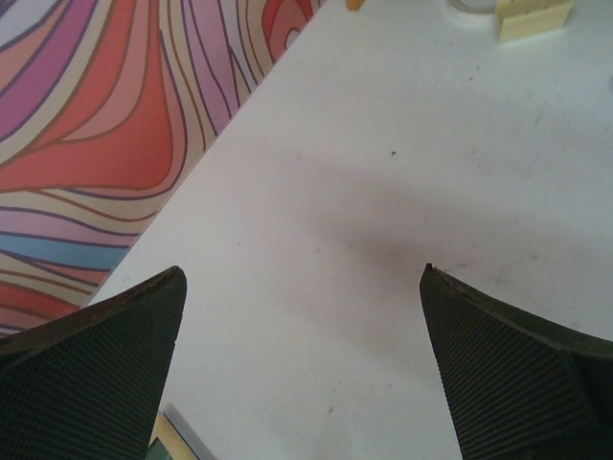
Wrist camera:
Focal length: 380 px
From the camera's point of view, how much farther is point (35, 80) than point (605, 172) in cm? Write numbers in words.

five centimetres

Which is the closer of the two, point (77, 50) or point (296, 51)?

point (77, 50)

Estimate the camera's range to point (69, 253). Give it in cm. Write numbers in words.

thirty-eight centimetres

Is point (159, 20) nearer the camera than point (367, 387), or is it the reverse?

point (367, 387)

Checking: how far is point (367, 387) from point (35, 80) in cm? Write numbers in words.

thirty-five centimetres

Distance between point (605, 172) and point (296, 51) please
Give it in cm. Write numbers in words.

thirty-two centimetres

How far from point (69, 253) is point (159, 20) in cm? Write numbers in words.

twenty-five centimetres

